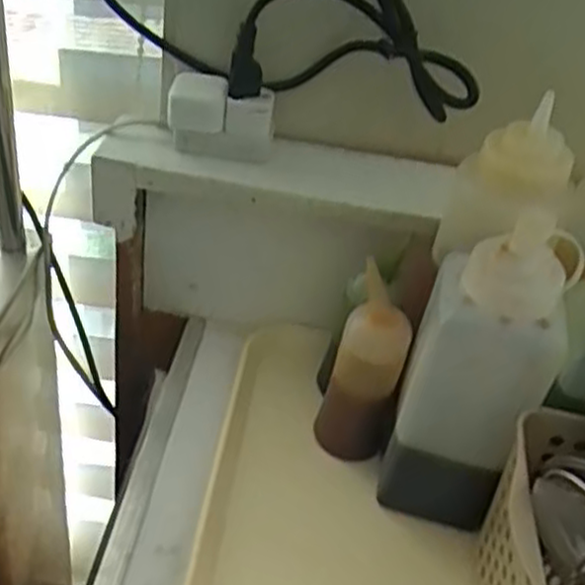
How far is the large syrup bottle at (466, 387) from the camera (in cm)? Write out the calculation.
Edges: (537, 207), (431, 521)
Real size ≈ 22.2 cm
Size in pixels = √((537 − 431)² + (521 − 207)²) = 331 px
Focal length ≈ 770 px
Depth = focal length × real size / size in pixels = 770 × 22.2 / 331 = 51.6 cm
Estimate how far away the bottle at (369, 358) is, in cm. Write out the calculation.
Edges: (377, 265), (321, 448)
Real size ≈ 14.5 cm
Size in pixels = √((377 − 321)² + (448 − 265)²) = 191 px
Depth = focal length × real size / size in pixels = 770 × 14.5 / 191 = 58.5 cm
